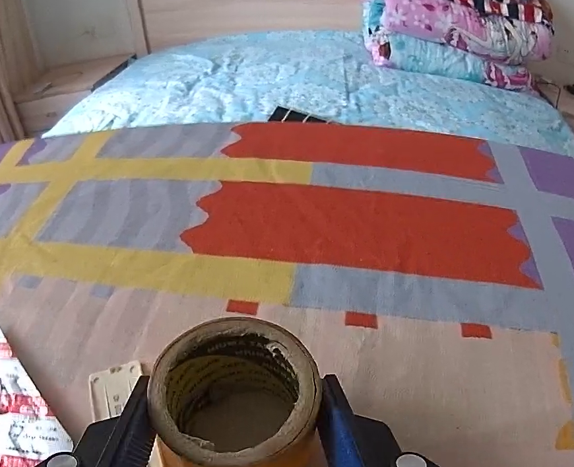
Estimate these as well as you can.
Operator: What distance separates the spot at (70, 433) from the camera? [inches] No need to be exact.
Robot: It's 5 in away.
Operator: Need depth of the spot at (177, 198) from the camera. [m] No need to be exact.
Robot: Estimated at 0.23 m.
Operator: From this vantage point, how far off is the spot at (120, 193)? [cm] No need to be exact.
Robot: Maybe 24 cm.
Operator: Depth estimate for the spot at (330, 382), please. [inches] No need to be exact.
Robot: It's about 4 in away.
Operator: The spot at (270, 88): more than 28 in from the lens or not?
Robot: yes
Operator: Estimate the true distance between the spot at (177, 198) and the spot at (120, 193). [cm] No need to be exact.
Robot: It's about 4 cm.
